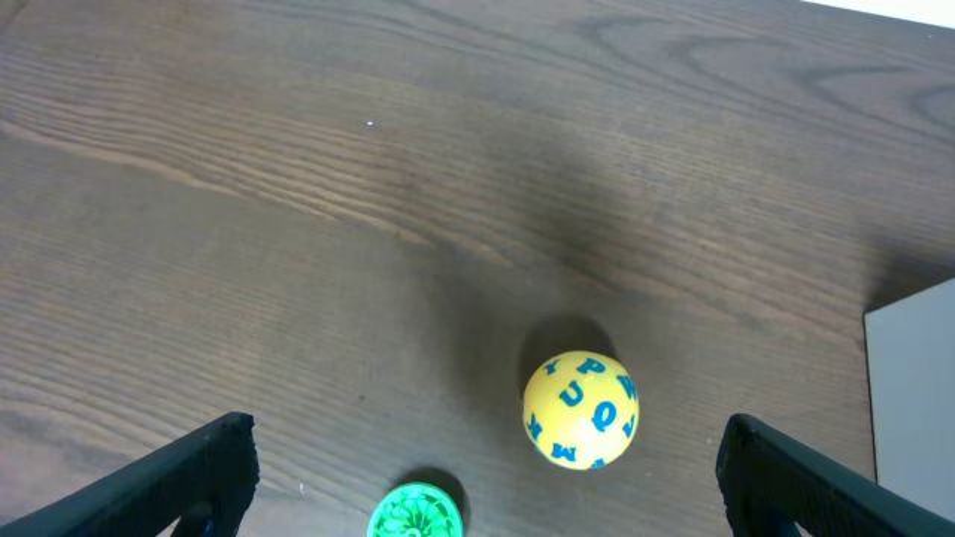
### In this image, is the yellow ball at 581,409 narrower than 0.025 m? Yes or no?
No

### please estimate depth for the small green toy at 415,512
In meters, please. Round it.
Around 0.26 m

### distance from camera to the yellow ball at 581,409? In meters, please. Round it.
Around 0.25 m

